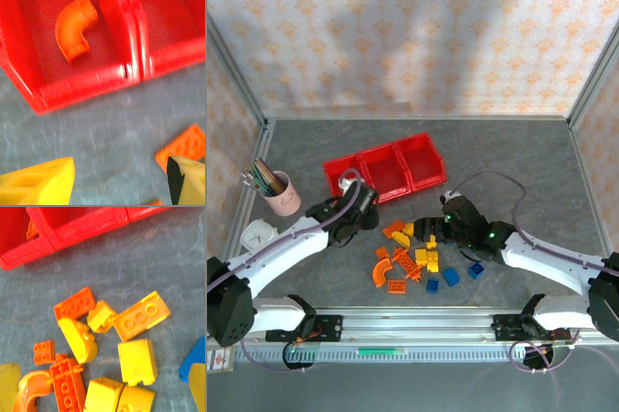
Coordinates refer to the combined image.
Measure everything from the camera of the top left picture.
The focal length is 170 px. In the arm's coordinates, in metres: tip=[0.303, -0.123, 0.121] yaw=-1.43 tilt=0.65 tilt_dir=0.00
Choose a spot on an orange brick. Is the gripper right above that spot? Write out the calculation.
Orange brick: at (186, 145)
Spot straight below the gripper: (109, 149)
Gap right in the image ≈ 0.090 m
Gap up in the image ≈ 0.002 m
Image right, in the arm's axes = (cos(yaw), sin(yaw)) = (cos(-1.43), sin(-1.43)) = (0.140, -0.990)
Image up, in the arm's axes = (-sin(yaw), cos(yaw)) = (0.990, 0.140)
Move = gap right × image right + gap up × image up = 0.090 × (0.140, -0.990) + 0.002 × (0.990, 0.140) = (0.015, -0.089) m
New position = tip + move = (0.303, -0.123) + (0.015, -0.089) = (0.318, -0.212) m
Distance to move = √(0.015² + (-0.089)²) = 0.090 m
Lined up (within 0.02 m)? 0.090 ≥ 0.02, so no
